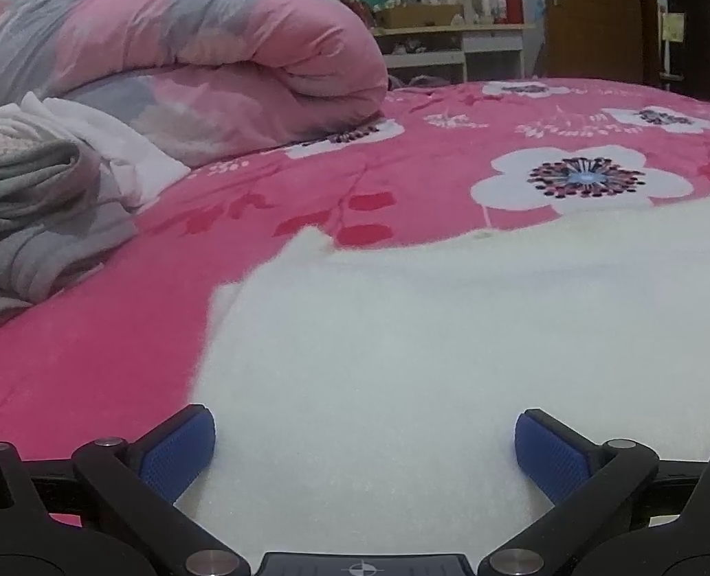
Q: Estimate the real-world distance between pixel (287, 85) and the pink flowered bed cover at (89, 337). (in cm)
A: About 57.3 cm, straight-line.
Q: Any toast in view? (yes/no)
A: no
